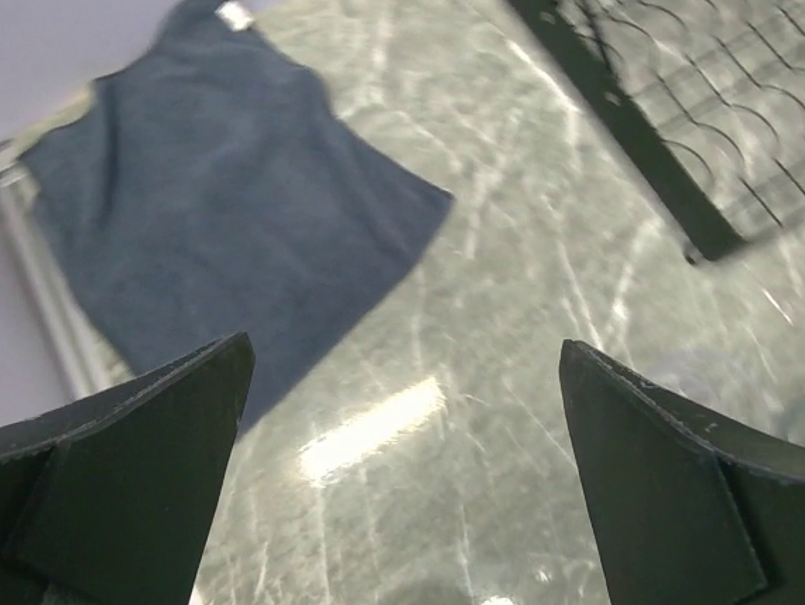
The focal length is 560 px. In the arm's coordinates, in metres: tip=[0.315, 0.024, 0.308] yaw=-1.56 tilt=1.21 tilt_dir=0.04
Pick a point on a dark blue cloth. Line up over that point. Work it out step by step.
Dark blue cloth: at (209, 207)
Where the gripper would land: (442, 429)
Error right in the image ≈ -0.203 m
Error up in the image ≈ 0.183 m
Image right, in the arm's axes = (cos(yaw), sin(yaw)) = (cos(-1.56), sin(-1.56)) = (0.011, -1.000)
Image up, in the arm's axes = (-sin(yaw), cos(yaw)) = (1.000, 0.011)
Move = error right × image right + error up × image up = -0.203 × (0.011, -1.000) + 0.183 × (1.000, 0.011) = (0.181, 0.205) m
Goal = tip + move = (0.315, 0.024) + (0.181, 0.205) = (0.496, 0.229) m
Length of the move = √(0.181² + 0.205²) = 0.273 m
Lined up before moving (within 0.02 m)? 0.273 ≥ 0.02, so no
